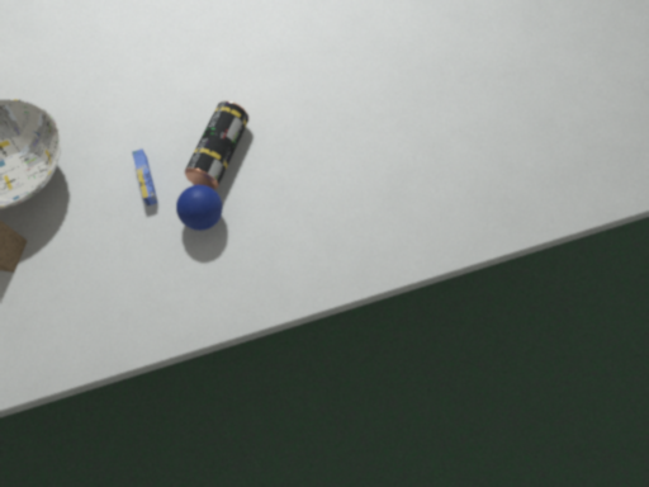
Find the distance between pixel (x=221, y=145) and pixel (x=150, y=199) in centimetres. 13cm
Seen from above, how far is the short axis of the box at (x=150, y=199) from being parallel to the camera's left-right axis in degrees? 21°
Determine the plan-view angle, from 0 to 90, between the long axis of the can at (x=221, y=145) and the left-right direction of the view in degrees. 72°
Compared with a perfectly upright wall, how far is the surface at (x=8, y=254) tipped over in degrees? 0°
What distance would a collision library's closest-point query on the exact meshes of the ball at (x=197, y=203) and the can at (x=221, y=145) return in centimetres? 1cm
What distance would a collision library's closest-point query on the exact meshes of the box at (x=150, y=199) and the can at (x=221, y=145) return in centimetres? 5cm
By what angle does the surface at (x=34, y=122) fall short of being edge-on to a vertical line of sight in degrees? 36°
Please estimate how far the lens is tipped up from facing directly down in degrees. 23°
